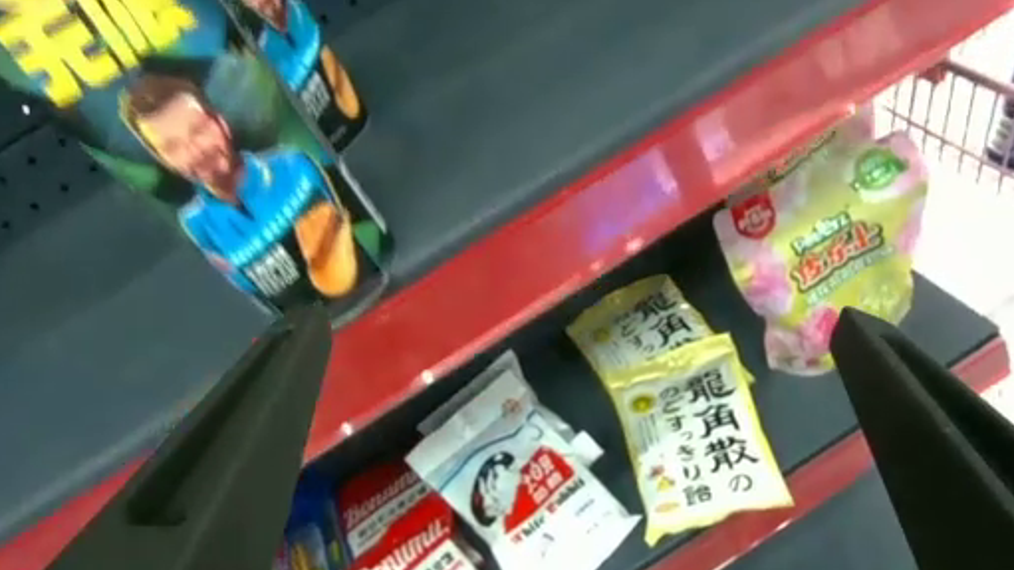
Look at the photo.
The yellow snack bag @ (707, 473) lies at roughly 595 mm from the camera.
For the yellow snack bag @ (707, 473), the width is 122 mm.
